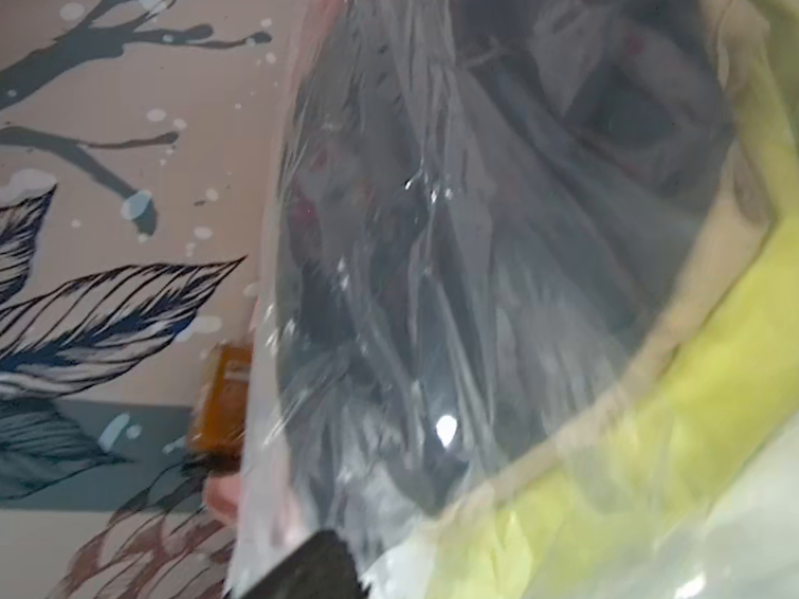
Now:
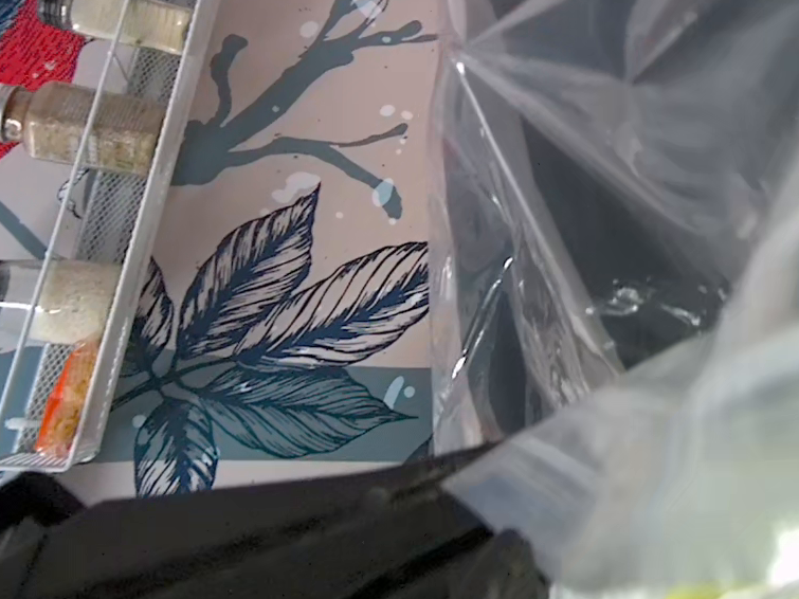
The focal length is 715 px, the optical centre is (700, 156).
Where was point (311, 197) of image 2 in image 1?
[42, 199]
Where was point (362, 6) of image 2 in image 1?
out of view
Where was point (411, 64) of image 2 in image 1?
[193, 68]
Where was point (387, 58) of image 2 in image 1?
[165, 58]
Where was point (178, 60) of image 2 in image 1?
out of view
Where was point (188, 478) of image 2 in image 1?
out of view
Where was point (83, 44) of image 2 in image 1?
out of view
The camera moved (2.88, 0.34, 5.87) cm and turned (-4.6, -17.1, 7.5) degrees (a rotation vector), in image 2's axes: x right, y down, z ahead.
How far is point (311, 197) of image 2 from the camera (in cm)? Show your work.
Same point in image 1: (42, 199)
Lens distortion: small
With the camera's turn undone = (42, 199) rotated by (4.6, 17.1, -7.5) degrees = (365, 196)
Shift in x = 365 - 311 = 54 px
Pixels from centre = 365 - 700 = -335 px
Depth = (focal length × move right - pixels from centre × move ahead) / shift = (715 × 2.88 - (-335) × 5.87) / 54 = (2059.2 - (-1966.45)) / 54 = 4025.65 / 54 = 74.5 cm
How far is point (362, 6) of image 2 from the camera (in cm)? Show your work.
Same point in image 1: out of view, so can't triangulate
Depth ≈ 81.0 cm
